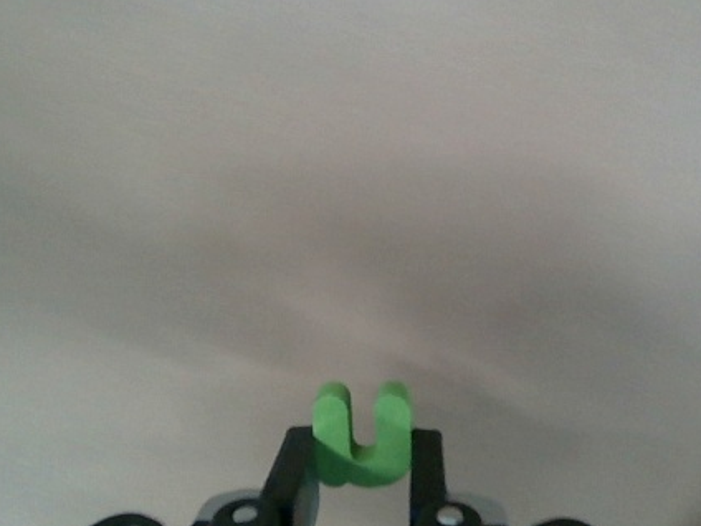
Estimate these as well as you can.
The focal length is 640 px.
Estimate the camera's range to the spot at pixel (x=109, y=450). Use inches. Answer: 9.4 in.
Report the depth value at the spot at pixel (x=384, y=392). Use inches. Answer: 6.0 in.
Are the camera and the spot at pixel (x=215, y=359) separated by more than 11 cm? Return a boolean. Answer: True
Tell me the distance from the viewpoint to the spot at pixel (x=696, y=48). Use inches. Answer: 7.0 in.
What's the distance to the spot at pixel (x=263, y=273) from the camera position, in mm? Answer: 213 mm.
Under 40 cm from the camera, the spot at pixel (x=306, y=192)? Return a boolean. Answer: True
